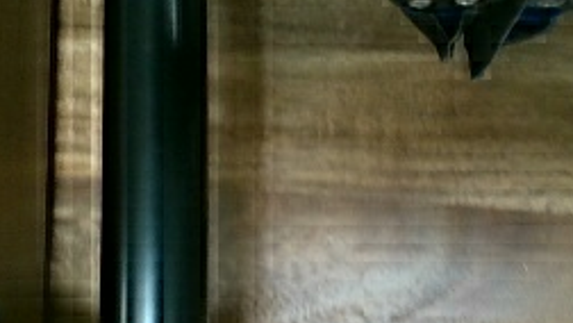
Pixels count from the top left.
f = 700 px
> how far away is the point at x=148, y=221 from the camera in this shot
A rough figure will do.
around 142 millimetres
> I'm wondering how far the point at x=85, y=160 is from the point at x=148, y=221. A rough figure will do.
around 82 millimetres
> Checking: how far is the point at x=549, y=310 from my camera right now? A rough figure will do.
around 192 millimetres
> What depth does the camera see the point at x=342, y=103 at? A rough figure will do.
around 211 millimetres
